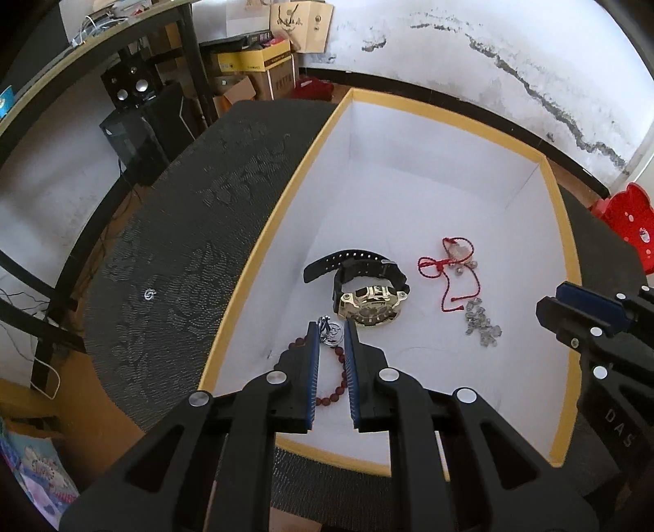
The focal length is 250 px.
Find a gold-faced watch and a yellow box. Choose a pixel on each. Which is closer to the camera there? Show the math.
Gold-faced watch: pixel (371, 305), depth ~ 19.3 cm
Yellow box: pixel (250, 59), depth ~ 80.3 cm
Compare the depths: 19.3 < 80.3
Closer: gold-faced watch
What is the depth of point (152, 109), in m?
0.58
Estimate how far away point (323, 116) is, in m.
0.38
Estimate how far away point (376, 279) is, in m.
0.24
